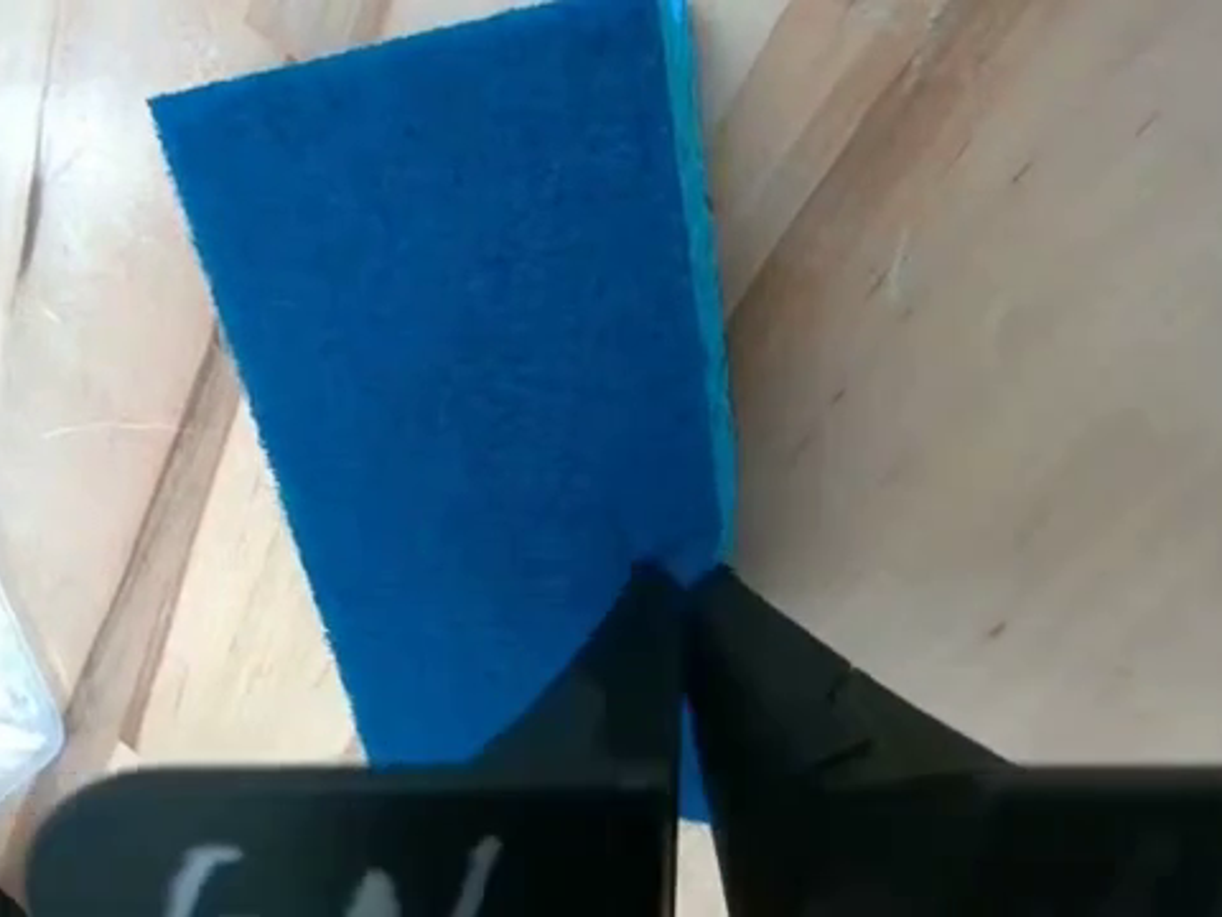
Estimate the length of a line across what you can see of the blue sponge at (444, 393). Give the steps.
Real size ≈ 6.1 cm
Edge pixels: (262, 439), (721, 325)
Size in the image = √((721 - 262)² + (439 - 325)²) = 473 px
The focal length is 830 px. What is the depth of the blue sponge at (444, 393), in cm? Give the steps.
Distance = focal length · real size / size in the image = 830 · 6.1 / 473 = 10.7 cm
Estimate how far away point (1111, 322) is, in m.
0.09
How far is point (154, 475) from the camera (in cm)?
14.6
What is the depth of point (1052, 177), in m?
0.08
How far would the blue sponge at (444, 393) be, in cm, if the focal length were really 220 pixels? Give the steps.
Distance = focal length · real size / size in the image = 220 · 6.1 / 473 = 2.8 cm
